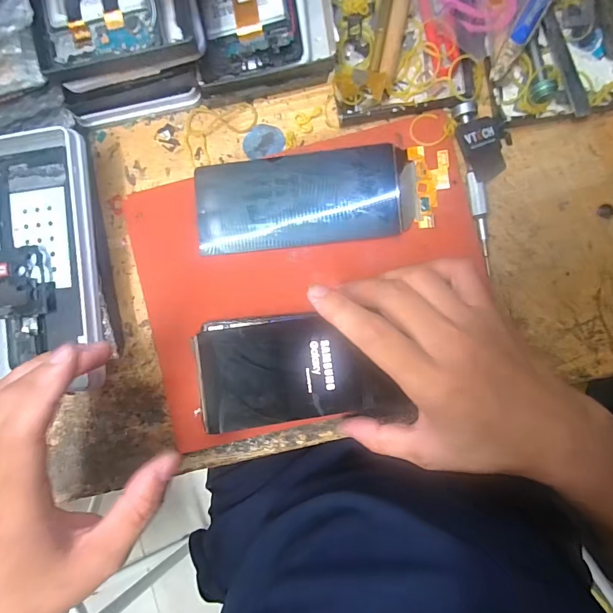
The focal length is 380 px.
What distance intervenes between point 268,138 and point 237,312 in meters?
0.137

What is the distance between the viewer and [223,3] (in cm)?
26.2

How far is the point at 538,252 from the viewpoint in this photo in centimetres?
28.3

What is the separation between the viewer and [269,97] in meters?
0.296

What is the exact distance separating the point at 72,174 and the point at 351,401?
0.805 feet

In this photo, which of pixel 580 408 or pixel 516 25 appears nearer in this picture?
pixel 580 408

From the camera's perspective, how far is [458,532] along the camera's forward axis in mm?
277

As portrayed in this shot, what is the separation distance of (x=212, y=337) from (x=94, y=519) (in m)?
0.121

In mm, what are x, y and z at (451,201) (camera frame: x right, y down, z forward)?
(106, -77, 282)

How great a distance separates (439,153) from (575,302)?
0.148m

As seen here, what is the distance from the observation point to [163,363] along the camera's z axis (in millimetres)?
297

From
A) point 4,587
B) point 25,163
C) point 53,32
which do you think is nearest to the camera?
point 4,587

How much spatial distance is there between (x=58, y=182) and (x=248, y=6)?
0.588ft

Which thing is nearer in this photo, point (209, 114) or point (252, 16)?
point (252, 16)

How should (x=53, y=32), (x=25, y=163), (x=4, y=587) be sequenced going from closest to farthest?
1. (x=4, y=587)
2. (x=53, y=32)
3. (x=25, y=163)

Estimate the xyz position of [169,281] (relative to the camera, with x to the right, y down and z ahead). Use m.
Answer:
(-0.105, -0.019, 0.294)

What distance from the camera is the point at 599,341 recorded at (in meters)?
0.279

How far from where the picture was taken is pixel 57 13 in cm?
23.5

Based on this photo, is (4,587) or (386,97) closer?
(4,587)

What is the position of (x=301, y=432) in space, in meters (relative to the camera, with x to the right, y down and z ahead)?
(-0.004, 0.096, 0.294)

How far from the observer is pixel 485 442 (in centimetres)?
21.6

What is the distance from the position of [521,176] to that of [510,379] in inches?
6.28

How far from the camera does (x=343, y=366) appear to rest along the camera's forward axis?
269mm
